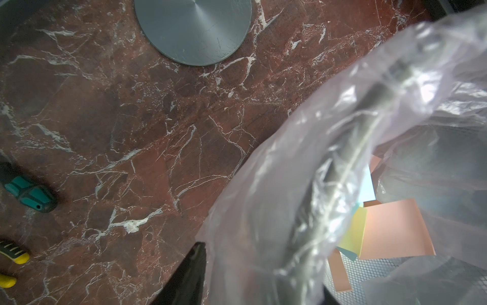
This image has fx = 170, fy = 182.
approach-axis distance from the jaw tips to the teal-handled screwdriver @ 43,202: 13 cm
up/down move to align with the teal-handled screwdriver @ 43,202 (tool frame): down by 9 cm
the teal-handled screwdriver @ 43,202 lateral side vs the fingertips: left
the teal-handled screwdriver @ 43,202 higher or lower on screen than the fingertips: higher
